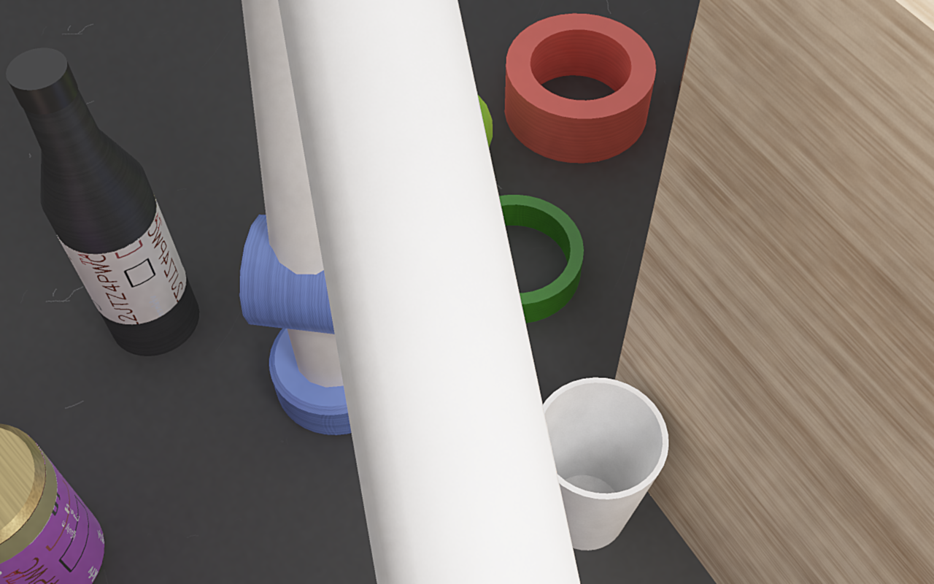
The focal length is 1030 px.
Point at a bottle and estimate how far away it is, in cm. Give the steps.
Position in the image: (103, 212)
Edges: (51, 226), (145, 175)
Apparent span = √((145 - 51)² + (226 - 175)²) = 107 px
Actual span ≈ 5.9 cm
Depth = focal length · actual span / apparent span = 1030 · 5.9 / 107 = 56.8 cm
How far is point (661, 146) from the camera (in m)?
0.793
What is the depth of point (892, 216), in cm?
33.3
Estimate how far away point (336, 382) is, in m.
0.633
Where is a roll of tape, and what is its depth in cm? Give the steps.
Position in the image: (585, 57)
Edges: (506, 86), (652, 90)
Apparent span = √((652 - 506)² + (90 - 86)²) = 146 px
Actual span ≈ 10.7 cm
Depth = focal length · actual span / apparent span = 1030 · 10.7 / 146 = 75.5 cm
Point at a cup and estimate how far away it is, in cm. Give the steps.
Position in the image: (603, 455)
Edges: (596, 378), (626, 522)
Apparent span = √((626 - 596)² + (522 - 378)²) = 147 px
Actual span ≈ 8.1 cm
Depth = focal length · actual span / apparent span = 1030 · 8.1 / 147 = 56.8 cm
